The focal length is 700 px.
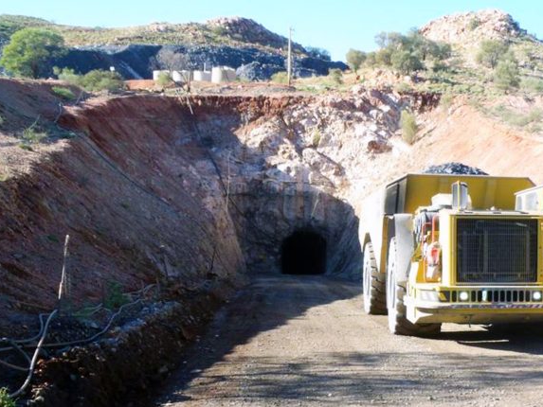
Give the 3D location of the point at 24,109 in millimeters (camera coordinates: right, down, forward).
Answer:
(-8262, -3157, 23831)

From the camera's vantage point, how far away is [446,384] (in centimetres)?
817

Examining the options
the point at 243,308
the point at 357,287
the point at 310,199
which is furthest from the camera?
the point at 310,199

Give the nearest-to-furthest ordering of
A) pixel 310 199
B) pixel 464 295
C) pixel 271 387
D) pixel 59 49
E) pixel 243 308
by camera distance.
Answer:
pixel 271 387 → pixel 464 295 → pixel 243 308 → pixel 310 199 → pixel 59 49

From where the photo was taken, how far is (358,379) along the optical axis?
27.9ft

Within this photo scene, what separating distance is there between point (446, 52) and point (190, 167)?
28.5m

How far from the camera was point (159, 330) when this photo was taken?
37.1 ft

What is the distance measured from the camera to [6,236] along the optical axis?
12.2m

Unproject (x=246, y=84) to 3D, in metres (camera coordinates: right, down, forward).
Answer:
(-1.49, -7.23, 42.47)

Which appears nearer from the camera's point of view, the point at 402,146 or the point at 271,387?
the point at 271,387

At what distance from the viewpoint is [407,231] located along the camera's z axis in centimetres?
1241

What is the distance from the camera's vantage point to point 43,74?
54.9m

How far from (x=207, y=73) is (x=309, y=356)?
42.6 meters

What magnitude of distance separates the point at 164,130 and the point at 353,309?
2074 cm

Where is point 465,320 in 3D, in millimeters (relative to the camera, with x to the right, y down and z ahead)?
(2969, 1791, 10502)

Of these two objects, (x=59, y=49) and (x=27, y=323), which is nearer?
(x=27, y=323)

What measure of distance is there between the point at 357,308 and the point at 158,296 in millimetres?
4984

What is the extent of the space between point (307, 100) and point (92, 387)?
3122cm

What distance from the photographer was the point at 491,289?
10249 millimetres

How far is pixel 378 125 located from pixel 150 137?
1186cm

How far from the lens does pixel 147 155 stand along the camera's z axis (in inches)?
1188

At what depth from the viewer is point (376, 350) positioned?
10527 millimetres

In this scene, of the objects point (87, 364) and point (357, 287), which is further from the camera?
point (357, 287)
